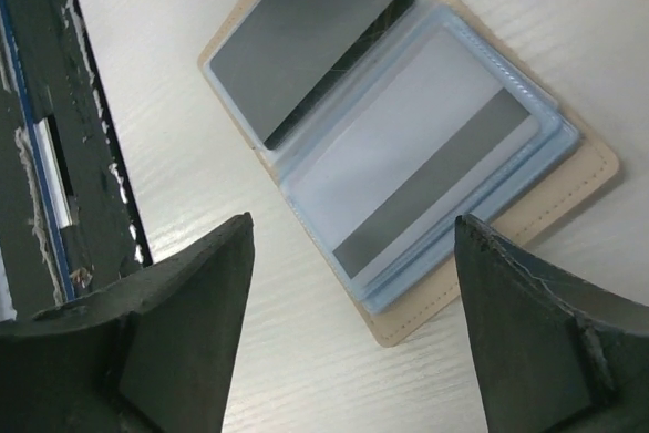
is the card holder at x=400, y=295 left of the jaws Answer: no
Which direction and how far sideways to align the fingertips with the black card at x=335, y=1? Give it in mm. Answer: left 7 mm
How far ahead of your fingertips is the black card at x=335, y=1, counting only the way the gripper faces? Give it in mm. Answer: approximately 90 mm
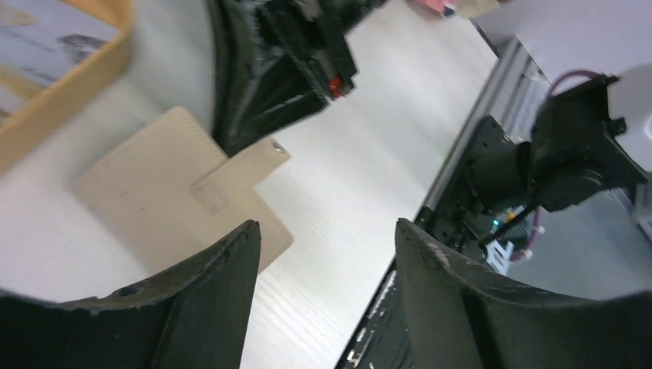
is the beige card holder at x=171, y=194 left of the jaws Answer: yes
How far ahead of your fingertips is the beige card holder at x=171, y=194, counting only the way the gripper faces? Give it in mm. Answer: approximately 43 mm
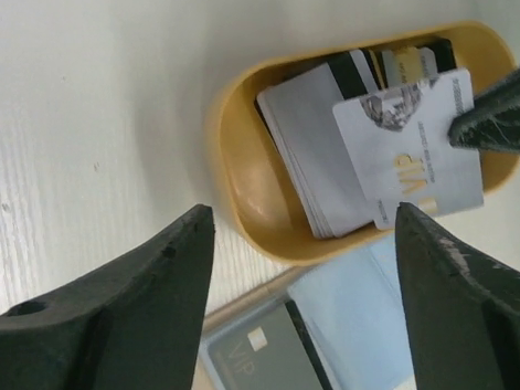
is the card at x=414, y=170 left of the jaws Answer: no
How far ahead of your fingertips is the card at x=414, y=170, counting only the way the gripper faces? Give it in mm. Answer: approximately 45 mm
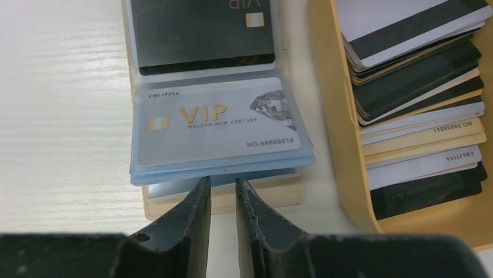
is the black card at x=202, y=25 left of the jaws Answer: yes
How far ahead of your fingertips is the silver VIP card at x=209, y=121, counting only the way the gripper faces? Give it in mm. Answer: approximately 32 mm
